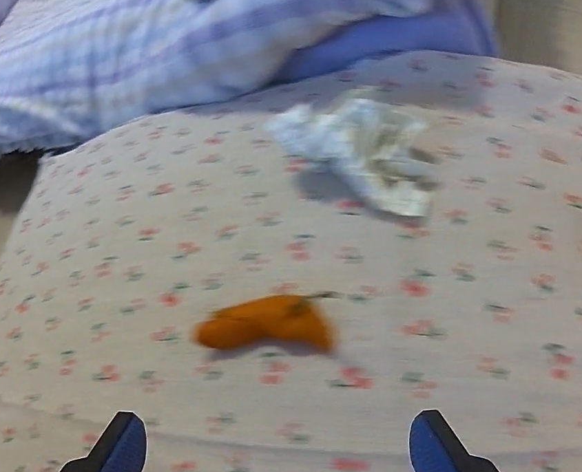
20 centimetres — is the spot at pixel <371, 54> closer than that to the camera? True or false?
False
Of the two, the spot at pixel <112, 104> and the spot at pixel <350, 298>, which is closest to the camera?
The spot at pixel <350, 298> is closer to the camera.
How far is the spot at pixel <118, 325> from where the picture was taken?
It's roughly 26.1 centimetres from the lens.
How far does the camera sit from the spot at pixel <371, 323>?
The depth is 21.7 centimetres.
